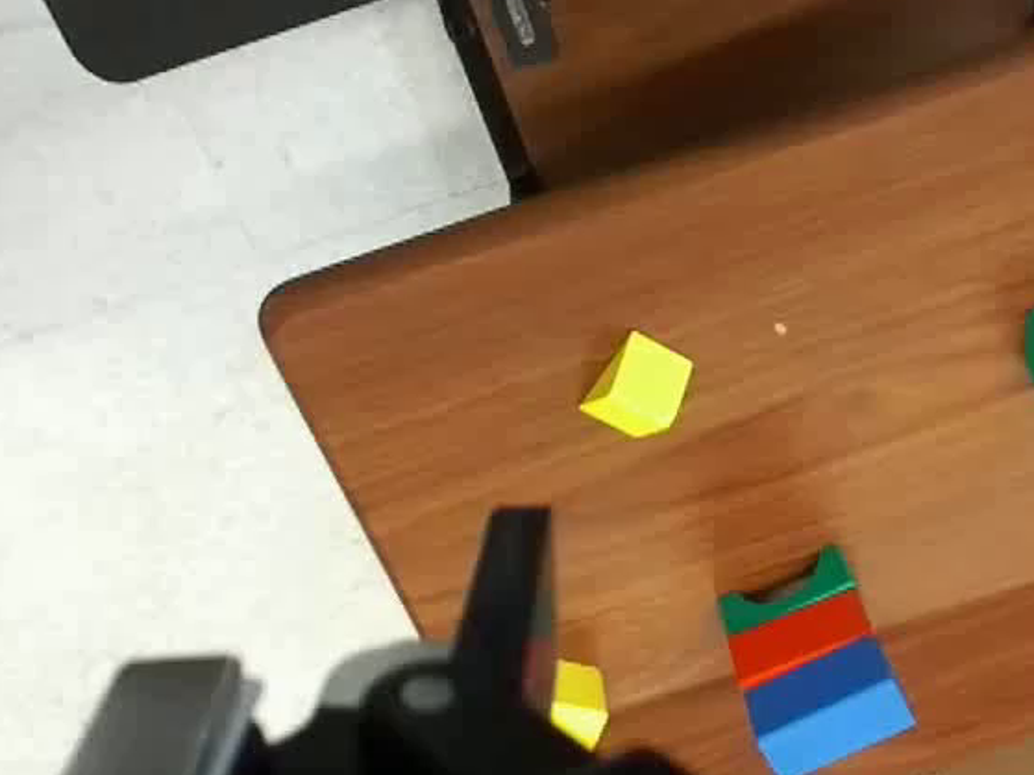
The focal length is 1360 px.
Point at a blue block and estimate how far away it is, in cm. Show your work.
Location: (825, 709)
Opposite edges: (759, 742), (895, 678)
Size in pixels = sqrt((895 - 759)^2 + (742 - 678)^2) = 150 px
Physical size: about 6.2 cm
Depth = focal length * physical size / size in pixels = 1360 * 6.2 / 150 = 56.2 cm
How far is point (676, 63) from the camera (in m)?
0.919
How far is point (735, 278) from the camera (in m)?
0.539
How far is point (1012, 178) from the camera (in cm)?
53.3
